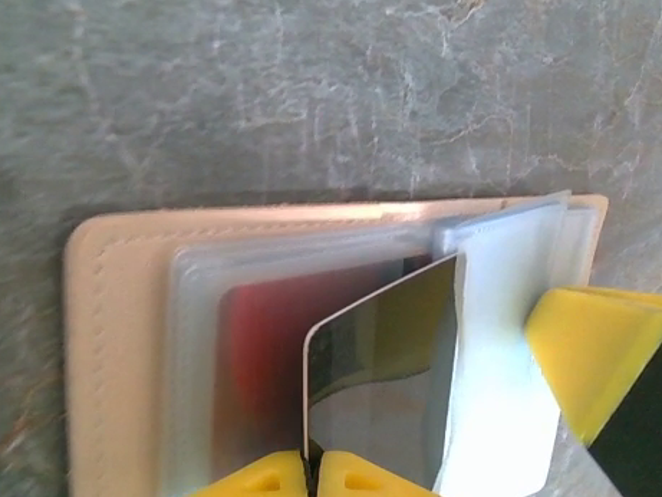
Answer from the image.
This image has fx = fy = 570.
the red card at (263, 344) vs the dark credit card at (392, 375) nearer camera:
red card
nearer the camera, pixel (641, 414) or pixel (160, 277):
pixel (160, 277)
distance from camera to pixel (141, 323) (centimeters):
8.2
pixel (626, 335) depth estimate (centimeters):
12.4
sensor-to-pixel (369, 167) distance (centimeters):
10.9
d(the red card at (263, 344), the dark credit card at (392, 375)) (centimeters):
3.6
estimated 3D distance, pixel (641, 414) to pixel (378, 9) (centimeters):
9.8
